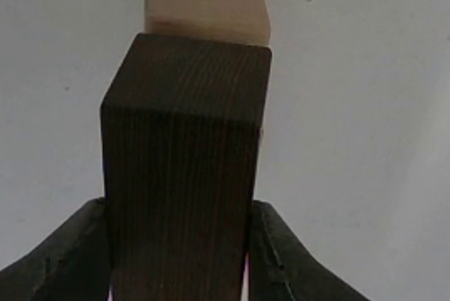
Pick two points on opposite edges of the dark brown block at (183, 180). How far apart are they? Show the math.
Actual size ≈ 2.9 cm
Edge pixels: (105, 171), (251, 189)
Size in the image = √((251 − 105)² + (189 − 171)²) = 147 px
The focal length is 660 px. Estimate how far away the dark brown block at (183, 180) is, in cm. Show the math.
Distance = focal length × actual size ÷ size in the image = 660 × 2.9 ÷ 147 = 13.0 cm
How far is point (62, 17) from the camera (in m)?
0.235
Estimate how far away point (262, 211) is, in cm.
13.3
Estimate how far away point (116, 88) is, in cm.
12.6
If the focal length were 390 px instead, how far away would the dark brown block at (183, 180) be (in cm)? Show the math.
Distance = focal length × actual size ÷ size in the image = 390 × 2.9 ÷ 147 = 7.7 cm
